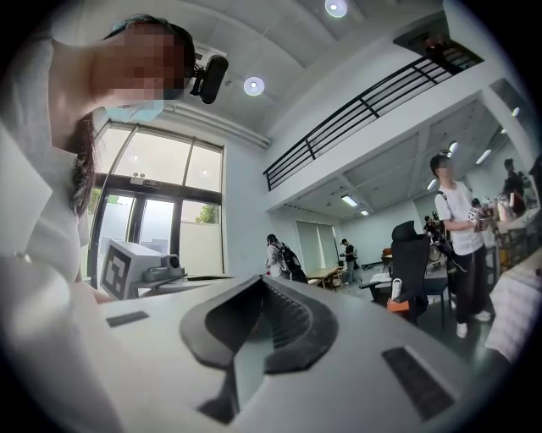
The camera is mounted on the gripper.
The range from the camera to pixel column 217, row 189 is 10.3 ft.
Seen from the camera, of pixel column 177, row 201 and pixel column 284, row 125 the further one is pixel column 284, row 125.
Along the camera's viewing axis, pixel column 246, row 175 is 11.4 ft out.
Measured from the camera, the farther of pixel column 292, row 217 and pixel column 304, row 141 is pixel column 292, row 217.
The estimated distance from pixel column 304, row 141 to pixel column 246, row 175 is 5.9 ft.
